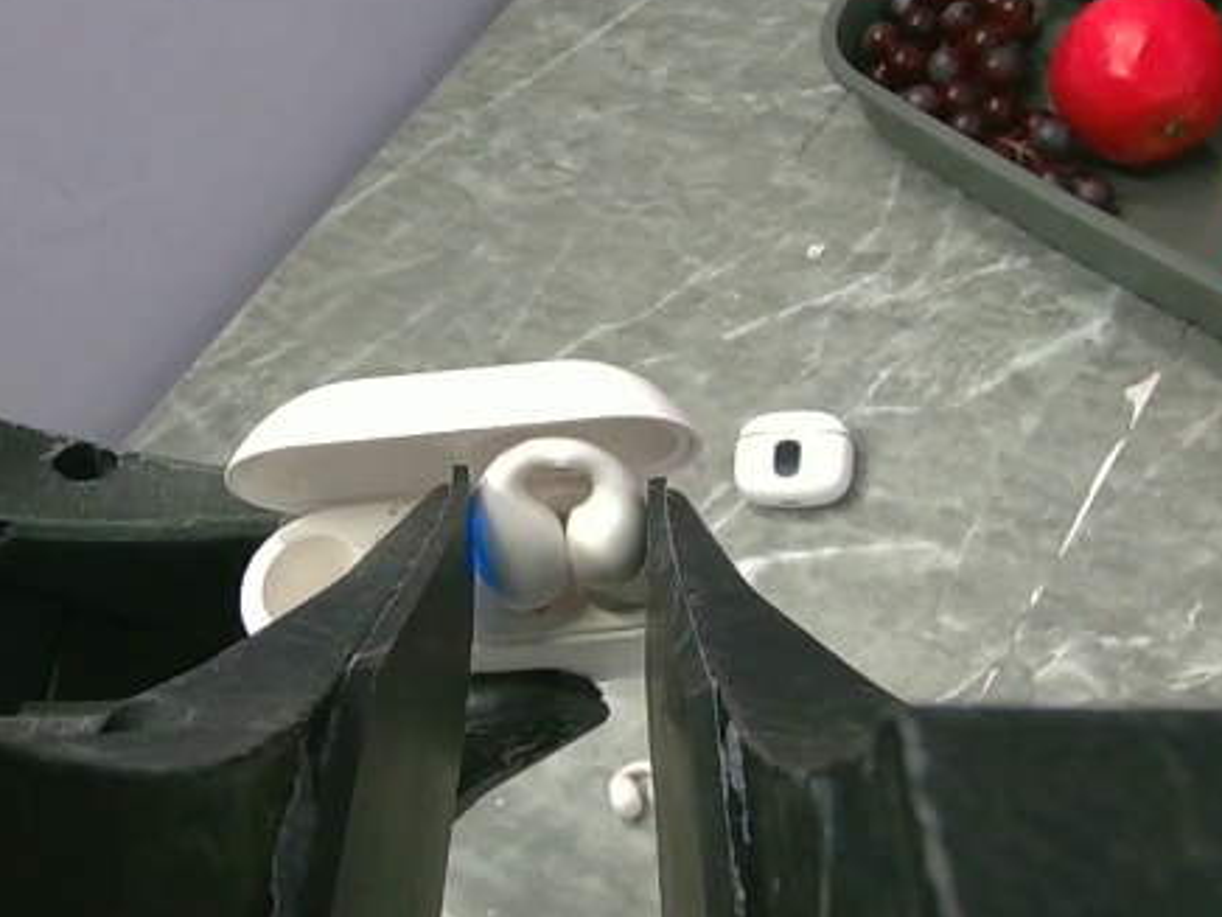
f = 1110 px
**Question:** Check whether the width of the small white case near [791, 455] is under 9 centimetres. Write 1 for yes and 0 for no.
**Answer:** 1

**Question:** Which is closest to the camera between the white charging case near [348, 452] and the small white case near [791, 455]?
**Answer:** The white charging case

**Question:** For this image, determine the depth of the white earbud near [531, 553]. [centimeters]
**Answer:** 14.7 centimetres

